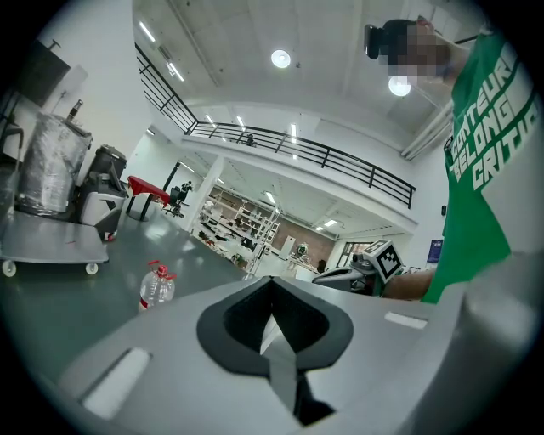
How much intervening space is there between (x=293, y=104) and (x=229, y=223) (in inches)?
167.60

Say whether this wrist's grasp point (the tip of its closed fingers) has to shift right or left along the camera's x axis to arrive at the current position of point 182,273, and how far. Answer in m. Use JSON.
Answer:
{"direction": "left", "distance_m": 1.244}

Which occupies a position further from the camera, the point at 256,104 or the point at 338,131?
the point at 256,104

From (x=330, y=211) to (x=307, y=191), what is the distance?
4.034ft

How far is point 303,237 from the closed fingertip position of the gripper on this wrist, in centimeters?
746.7

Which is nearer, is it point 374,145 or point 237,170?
point 374,145

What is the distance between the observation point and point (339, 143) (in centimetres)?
317.5

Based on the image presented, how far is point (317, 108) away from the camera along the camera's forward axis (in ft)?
10.497

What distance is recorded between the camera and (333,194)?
2.633 meters

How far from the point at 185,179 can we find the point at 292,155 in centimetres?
711.3

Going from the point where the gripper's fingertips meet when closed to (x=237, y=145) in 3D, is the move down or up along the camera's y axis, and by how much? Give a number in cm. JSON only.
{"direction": "up", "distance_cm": 193.6}

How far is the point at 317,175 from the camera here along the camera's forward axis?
2706mm

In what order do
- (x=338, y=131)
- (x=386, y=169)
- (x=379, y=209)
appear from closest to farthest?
(x=379, y=209), (x=386, y=169), (x=338, y=131)

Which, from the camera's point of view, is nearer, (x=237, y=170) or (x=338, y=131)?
(x=338, y=131)

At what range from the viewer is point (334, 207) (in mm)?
3884

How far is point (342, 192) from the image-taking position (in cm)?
259.3

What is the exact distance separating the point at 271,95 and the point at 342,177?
3.699m

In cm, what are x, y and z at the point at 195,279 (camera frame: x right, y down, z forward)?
(-106.1, 91.3, 153.5)

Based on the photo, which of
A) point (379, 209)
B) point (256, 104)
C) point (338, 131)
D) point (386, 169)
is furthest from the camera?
point (256, 104)

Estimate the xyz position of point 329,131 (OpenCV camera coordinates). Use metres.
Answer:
(1.742, -2.537, 3.286)

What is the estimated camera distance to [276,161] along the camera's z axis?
9.591ft

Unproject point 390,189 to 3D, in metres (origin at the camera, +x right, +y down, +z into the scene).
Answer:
(3.087, -0.677, 2.597)

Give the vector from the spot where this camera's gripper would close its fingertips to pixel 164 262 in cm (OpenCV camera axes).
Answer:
(-153.7, 62.1, 134.9)

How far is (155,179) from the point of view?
4.435 metres

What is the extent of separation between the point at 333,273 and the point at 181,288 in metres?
1.704

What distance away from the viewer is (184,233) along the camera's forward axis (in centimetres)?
304.1

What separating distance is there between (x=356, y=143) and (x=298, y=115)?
3137 millimetres
